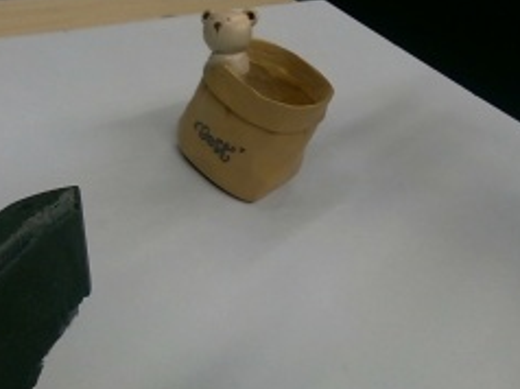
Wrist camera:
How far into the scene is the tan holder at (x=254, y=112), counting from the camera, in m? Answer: The camera is 0.264 m from the tan holder at (x=254, y=112).
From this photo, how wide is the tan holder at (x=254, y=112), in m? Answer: It's about 0.072 m across.
